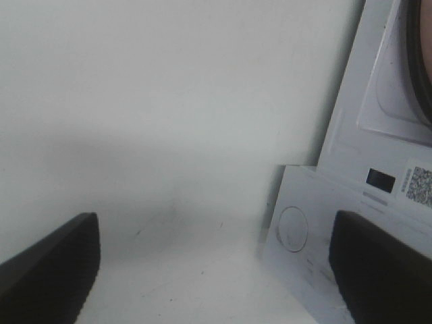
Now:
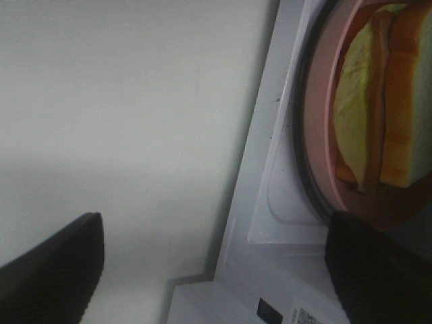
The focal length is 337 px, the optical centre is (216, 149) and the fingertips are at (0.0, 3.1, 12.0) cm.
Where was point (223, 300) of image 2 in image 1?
[332, 175]
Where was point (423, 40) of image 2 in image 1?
out of view
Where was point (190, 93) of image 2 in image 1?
out of view
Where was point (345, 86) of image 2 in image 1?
out of view
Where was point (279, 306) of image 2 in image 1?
[391, 170]
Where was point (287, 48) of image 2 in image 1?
out of view
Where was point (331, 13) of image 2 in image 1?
out of view
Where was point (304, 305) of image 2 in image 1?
[420, 163]
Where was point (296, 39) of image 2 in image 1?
out of view
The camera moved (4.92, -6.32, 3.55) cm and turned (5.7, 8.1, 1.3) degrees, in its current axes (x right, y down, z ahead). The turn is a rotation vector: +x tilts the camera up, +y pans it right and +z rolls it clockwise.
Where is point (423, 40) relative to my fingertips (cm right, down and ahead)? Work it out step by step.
Match in image 1: out of view, so can't triangulate
Estimated depth ≈ 24.7 cm
Right of the camera ≈ 15.0 cm
Down from the camera ≈ -7.9 cm
From the fingertips = (right, down, depth) - fingertips = (15.0, -7.9, 24.7) - (0.0, 3.1, 12.0) = (15.0, -11.0, 12.7) cm
Between the fingers? no
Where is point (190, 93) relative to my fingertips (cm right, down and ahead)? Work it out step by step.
Match in image 1: out of view, so can't triangulate
Estimated depth ≈ 25.6 cm
Right of the camera = (x - centre x) * depth / focal length = (190 - 216) * 25.6 / 337 = -2.0 cm
Down from the camera = (y - centre y) * depth / focal length = (93 - 149) * 25.6 / 337 = -4.3 cm
From the fingertips = (right, down, depth) - fingertips = (-2.0, -4.3, 25.6) - (0.0, 3.1, 12.0) = (-2.0, -7.4, 13.6) cm
Between the fingers? no
